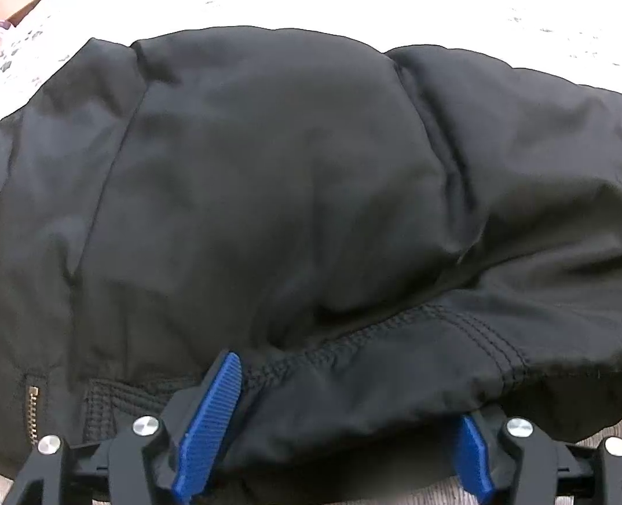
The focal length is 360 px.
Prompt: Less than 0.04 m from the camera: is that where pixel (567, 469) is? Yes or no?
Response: No

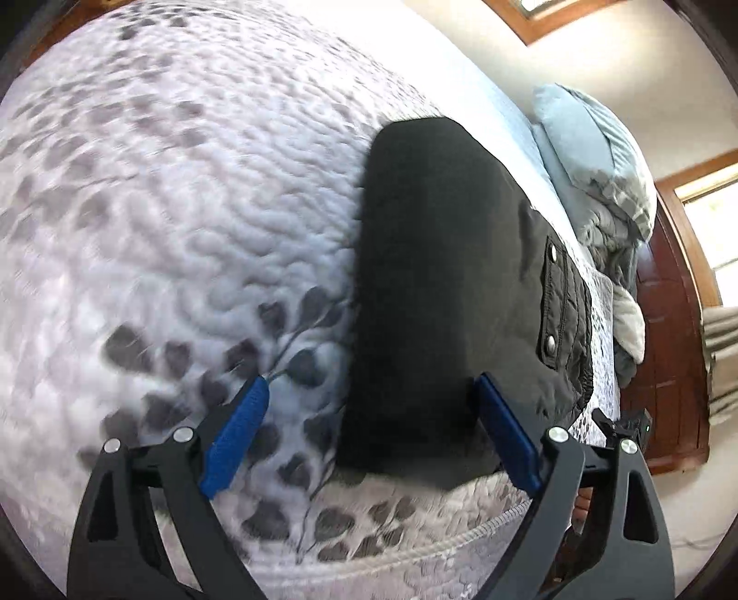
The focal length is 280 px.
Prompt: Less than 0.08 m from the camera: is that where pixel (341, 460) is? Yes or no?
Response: No

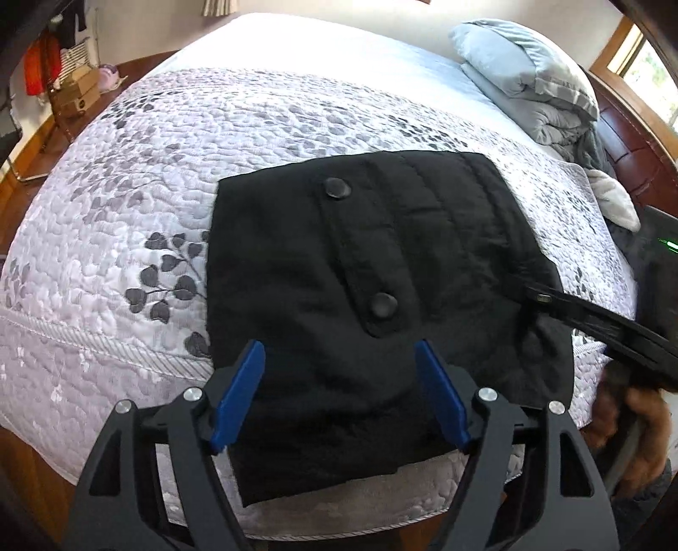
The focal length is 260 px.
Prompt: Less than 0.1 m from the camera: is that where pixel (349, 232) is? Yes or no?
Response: No

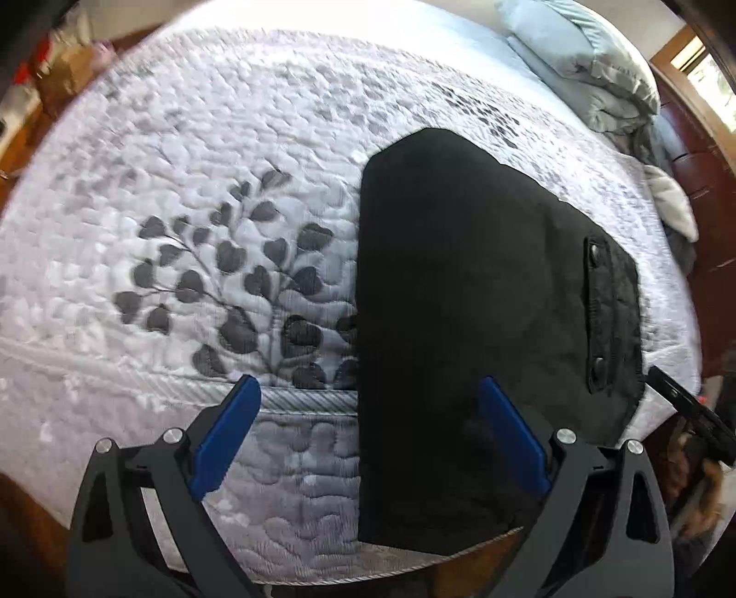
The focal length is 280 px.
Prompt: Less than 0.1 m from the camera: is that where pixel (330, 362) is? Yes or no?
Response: No

